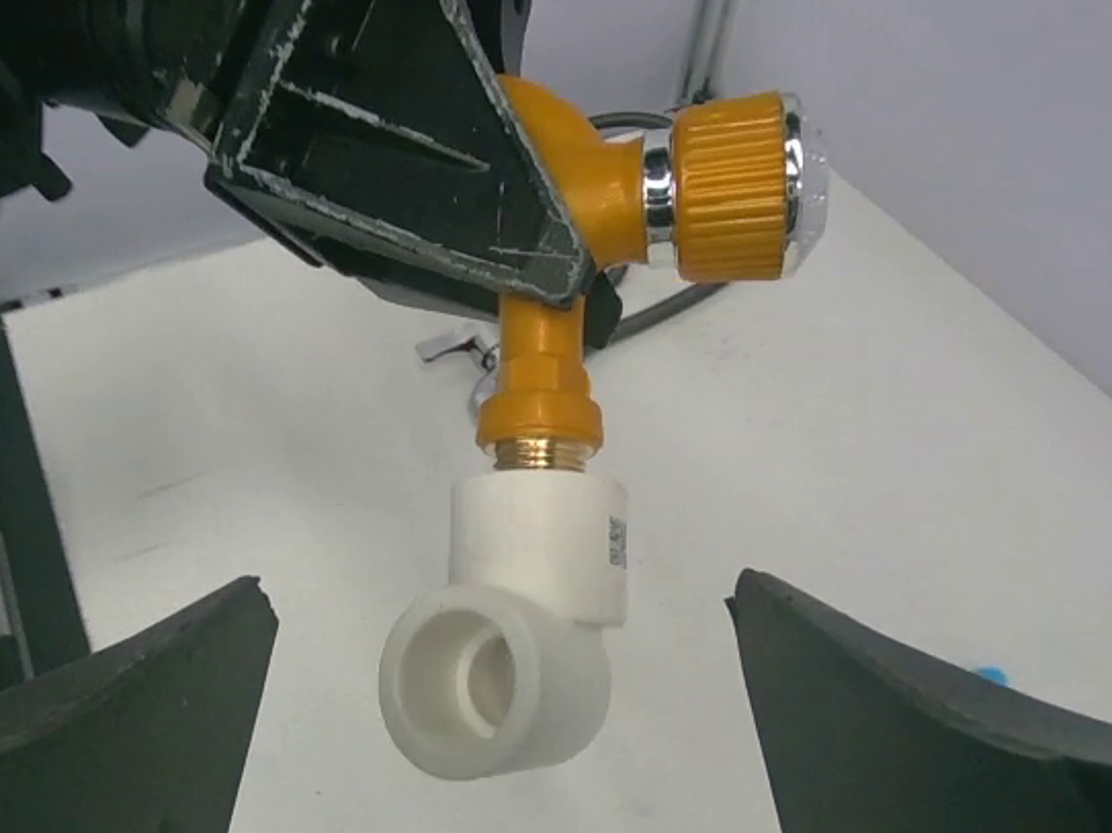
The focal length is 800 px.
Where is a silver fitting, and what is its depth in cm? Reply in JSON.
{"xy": [660, 174], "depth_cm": 16.1}
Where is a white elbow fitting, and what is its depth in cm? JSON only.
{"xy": [496, 680], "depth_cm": 15.0}
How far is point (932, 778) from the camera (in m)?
0.081
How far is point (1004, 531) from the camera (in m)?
0.512
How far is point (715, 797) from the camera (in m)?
0.412
